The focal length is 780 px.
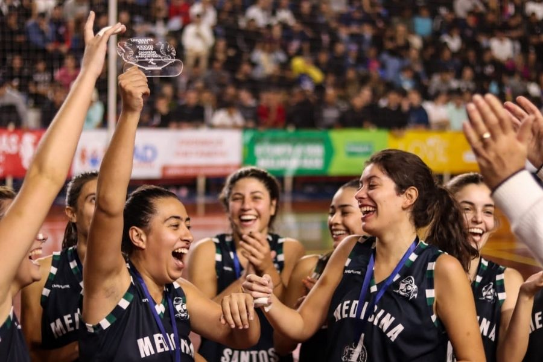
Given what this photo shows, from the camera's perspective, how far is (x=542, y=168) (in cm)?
259

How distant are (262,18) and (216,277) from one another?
13401 mm

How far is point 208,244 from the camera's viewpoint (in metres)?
4.50

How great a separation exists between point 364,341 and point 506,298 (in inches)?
31.0

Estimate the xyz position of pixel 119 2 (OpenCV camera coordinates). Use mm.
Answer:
(-2914, -3410, 14867)

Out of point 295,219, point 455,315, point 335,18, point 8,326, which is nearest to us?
point 8,326

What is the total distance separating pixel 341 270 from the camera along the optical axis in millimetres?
3438

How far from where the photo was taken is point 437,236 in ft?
11.6

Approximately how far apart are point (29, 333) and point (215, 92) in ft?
39.5

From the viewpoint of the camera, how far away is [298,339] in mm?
3410

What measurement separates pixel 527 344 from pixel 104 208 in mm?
1847

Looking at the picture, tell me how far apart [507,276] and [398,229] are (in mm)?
637

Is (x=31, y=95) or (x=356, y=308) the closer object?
(x=356, y=308)

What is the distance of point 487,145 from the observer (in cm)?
204

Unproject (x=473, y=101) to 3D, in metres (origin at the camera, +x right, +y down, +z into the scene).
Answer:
(0.53, -0.21, 2.05)

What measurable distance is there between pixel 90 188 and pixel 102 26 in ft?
31.3

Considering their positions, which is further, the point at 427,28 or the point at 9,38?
the point at 427,28

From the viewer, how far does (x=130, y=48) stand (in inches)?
112

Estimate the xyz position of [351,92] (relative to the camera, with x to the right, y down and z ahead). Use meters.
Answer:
(1.75, -1.94, 16.97)

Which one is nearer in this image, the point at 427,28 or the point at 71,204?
the point at 71,204

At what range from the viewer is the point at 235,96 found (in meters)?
15.5

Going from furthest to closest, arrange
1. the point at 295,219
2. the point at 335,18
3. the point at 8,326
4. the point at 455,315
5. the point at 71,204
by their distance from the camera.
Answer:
the point at 335,18 → the point at 295,219 → the point at 71,204 → the point at 455,315 → the point at 8,326

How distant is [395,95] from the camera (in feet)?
54.0
